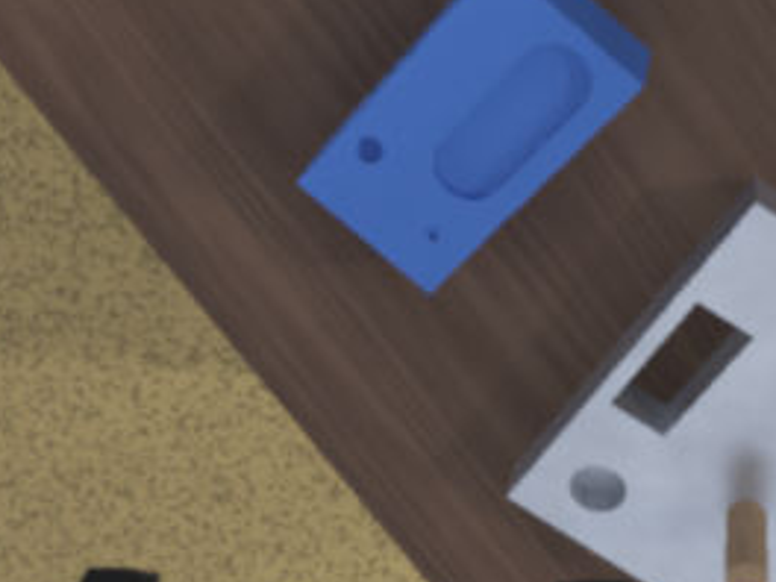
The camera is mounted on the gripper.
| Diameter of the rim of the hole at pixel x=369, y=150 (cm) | 1.0 cm |
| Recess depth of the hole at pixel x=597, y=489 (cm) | 1.1 cm |
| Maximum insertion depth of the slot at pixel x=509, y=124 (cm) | 0.4 cm |
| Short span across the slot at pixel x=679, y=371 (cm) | 2.3 cm |
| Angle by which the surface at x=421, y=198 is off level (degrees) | 0 degrees |
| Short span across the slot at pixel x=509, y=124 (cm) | 2.4 cm |
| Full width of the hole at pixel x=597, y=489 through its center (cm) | 2.1 cm |
